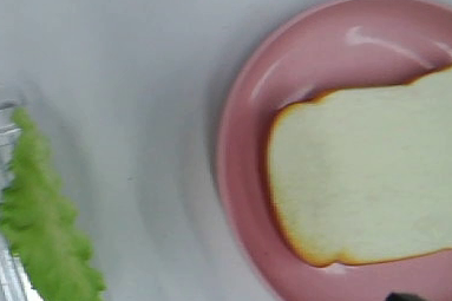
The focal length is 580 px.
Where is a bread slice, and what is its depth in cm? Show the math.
Location: (380, 176)
Opposite edges: (360, 88), (398, 259)
Size in the image = √((398 − 360)² + (259 − 88)²) = 175 px
Actual size ≈ 10.0 cm
Depth = focal length × actual size ÷ size in the image = 580 × 10.0 ÷ 175 = 33.1 cm
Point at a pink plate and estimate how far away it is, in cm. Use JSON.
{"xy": [382, 39], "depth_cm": 35.9}
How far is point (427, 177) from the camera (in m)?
0.336
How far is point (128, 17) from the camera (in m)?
0.354
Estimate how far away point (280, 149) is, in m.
0.329
